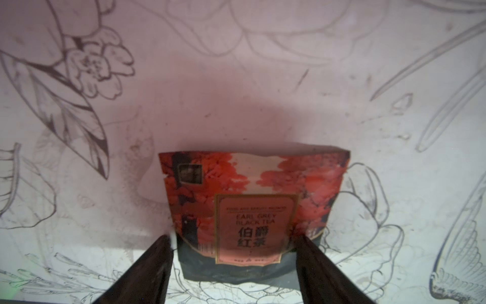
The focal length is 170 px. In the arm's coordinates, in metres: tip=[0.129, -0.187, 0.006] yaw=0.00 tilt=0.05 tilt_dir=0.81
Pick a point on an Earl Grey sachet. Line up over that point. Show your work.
Earl Grey sachet: pixel (253, 211)
Spot straight below the gripper: (235, 245)
Gap right in the image ≈ 0.008 m
Gap up in the image ≈ 0.028 m
Image right, in the arm's axes = (cos(yaw), sin(yaw)) = (cos(0.00), sin(0.00)) = (1.000, 0.000)
Image up, in the arm's axes = (-sin(yaw), cos(yaw)) = (0.000, 1.000)
Move = gap right × image right + gap up × image up = 0.008 × (1.000, 0.000) + 0.028 × (0.000, 1.000) = (0.008, 0.028) m
Goal = tip + move = (0.129, -0.187) + (0.008, 0.028) = (0.137, -0.159) m
Length of the move = √(0.008² + 0.028²) = 0.029 m
Lined up to begin with (within 0.02 m)? 0.029 ≥ 0.02, so no
